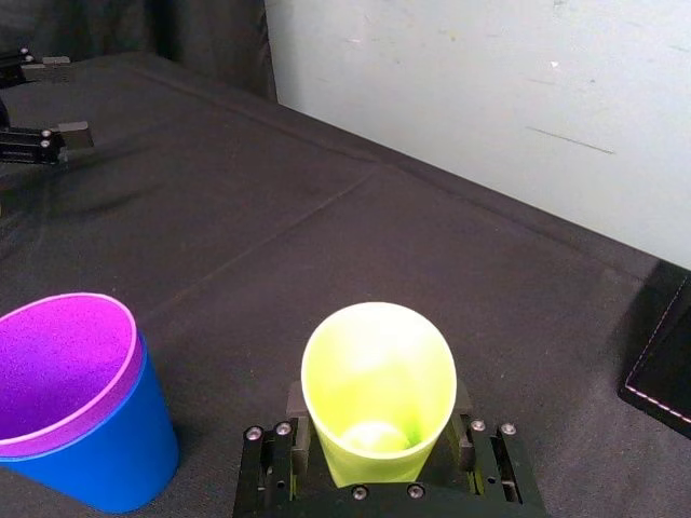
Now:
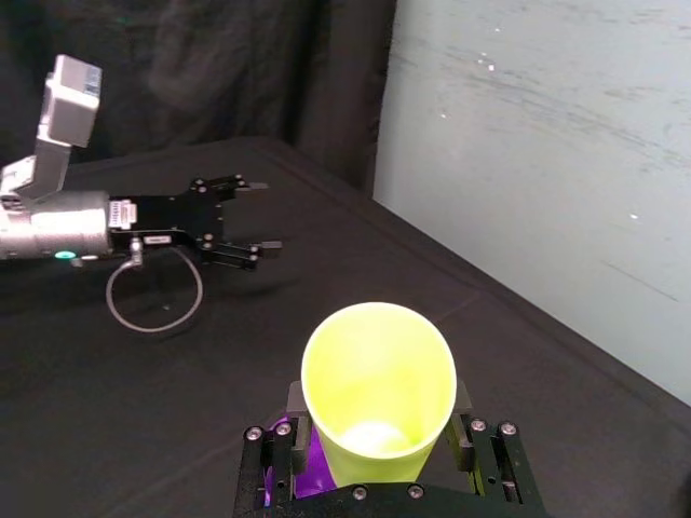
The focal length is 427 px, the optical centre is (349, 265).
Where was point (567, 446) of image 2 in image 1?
[481, 309]
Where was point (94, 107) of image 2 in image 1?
out of view
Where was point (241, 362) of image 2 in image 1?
[66, 285]
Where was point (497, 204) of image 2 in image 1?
[411, 89]
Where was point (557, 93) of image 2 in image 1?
out of view
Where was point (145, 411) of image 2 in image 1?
out of view
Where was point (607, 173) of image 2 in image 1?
[519, 18]
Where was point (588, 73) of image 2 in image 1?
out of view
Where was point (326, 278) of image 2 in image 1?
[191, 180]
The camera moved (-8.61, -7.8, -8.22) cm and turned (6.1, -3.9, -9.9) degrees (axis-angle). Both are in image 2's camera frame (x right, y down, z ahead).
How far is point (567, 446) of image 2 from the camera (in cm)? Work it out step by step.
Same point in image 1: (481, 309)
Lens distortion: small
Corrected for the turn = (481, 309) rotated by (-6.1, 3.9, 9.9) degrees = (502, 383)
Shift in x = 502 - 567 = -65 px
Pixels from centre = 502 - 349 = 153 px
Depth = (focal length * move right - pixels from centre * move ahead) / shift = (427 * (-8.61) - 153 * (-8.22)) / (-65) = (-3676.47 - (-1257.66)) / (-65) = -2418.81 / (-65) = 37.2 cm
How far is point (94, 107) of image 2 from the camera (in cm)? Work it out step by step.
Same point in image 1: out of view, so can't triangulate
Depth: about 26.7 cm
